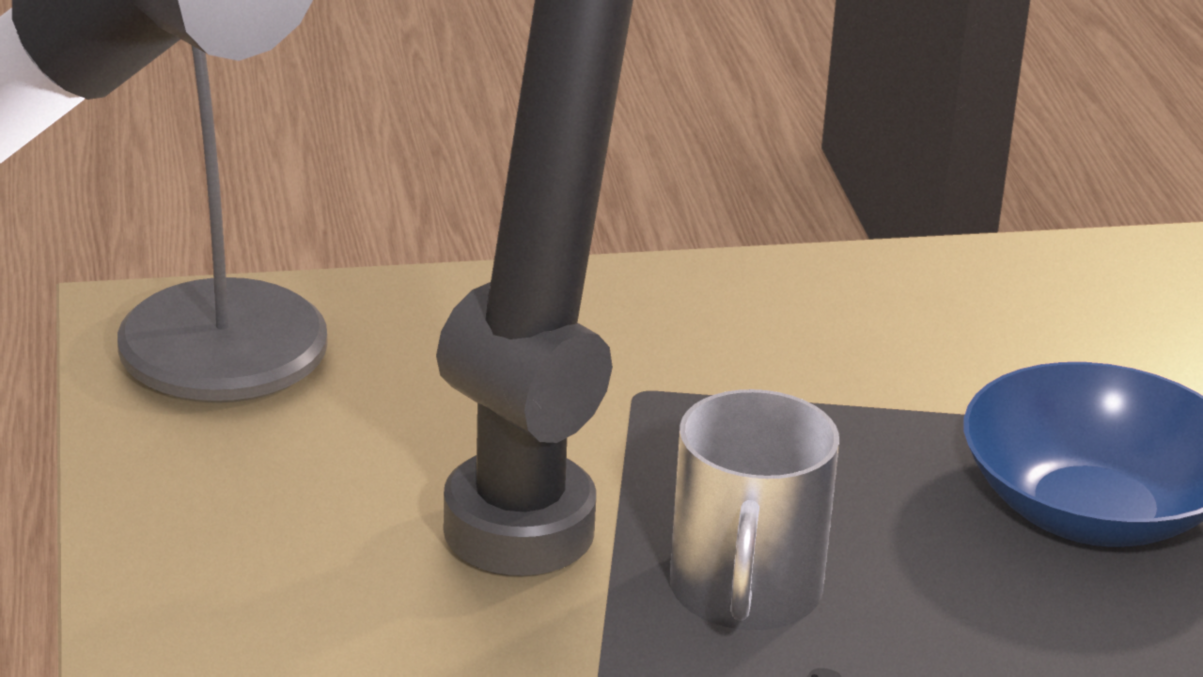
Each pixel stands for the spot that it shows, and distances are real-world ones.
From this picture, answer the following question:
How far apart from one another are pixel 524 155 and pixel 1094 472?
1.437 ft

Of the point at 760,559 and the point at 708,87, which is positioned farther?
the point at 708,87

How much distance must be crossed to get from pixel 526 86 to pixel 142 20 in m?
0.446

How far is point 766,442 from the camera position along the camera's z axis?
1499mm

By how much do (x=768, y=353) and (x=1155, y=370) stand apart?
0.253 m

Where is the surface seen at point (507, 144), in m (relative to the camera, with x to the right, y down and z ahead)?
(-0.125, -0.257, 3.468)

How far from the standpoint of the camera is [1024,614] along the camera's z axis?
148.7 centimetres

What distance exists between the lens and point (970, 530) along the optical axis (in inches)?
61.16

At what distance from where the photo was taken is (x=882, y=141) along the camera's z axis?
10.489 feet

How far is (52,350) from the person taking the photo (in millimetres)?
2994

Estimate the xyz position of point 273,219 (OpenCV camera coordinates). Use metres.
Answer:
(-0.408, -0.148, 3.271)

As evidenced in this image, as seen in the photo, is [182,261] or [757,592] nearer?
[757,592]

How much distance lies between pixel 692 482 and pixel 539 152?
20.1 centimetres

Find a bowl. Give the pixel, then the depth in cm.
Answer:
[1092, 450], 161.8 cm

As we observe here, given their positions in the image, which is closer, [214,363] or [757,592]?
[757,592]

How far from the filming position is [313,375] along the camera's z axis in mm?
1668

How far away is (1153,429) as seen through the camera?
5.293ft

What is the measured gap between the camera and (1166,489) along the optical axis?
1.589 metres
